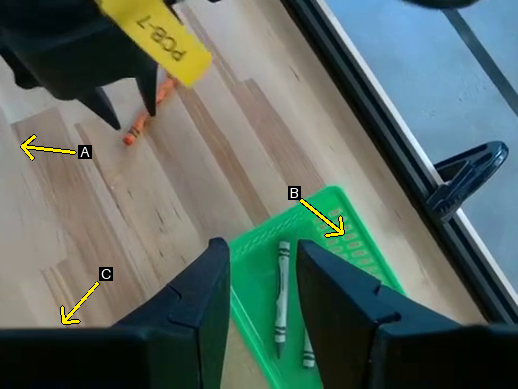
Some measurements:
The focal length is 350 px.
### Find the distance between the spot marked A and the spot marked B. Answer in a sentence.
In the real scene, the spot marked A and the spot marked B are separated by 26.3 cm, point to point.

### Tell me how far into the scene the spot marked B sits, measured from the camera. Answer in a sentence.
The photo places the spot marked B at a depth of 27.4 cm.

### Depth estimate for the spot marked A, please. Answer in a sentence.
Looking through the camera, the spot marked A is about 26.6 cm away.

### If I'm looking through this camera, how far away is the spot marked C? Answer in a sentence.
Looking through the camera, the spot marked C is about 24.7 cm away.

